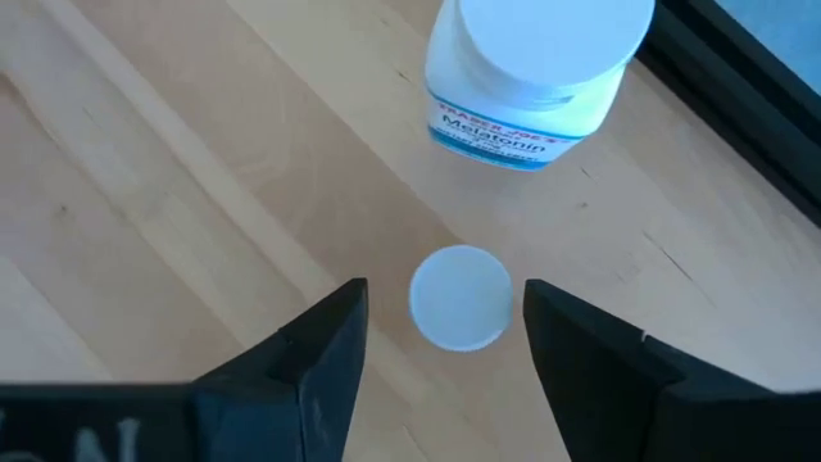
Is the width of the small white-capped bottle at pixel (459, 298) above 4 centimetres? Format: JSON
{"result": false}

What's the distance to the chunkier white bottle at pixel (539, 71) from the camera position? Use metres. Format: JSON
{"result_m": 0.080}

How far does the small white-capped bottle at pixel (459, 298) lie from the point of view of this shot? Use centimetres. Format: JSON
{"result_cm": 9.5}

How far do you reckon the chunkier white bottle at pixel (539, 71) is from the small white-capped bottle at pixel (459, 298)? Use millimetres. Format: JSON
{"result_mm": 51}

